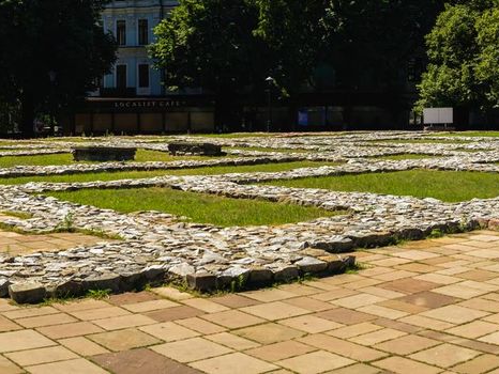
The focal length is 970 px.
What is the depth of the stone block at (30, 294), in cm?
785.9
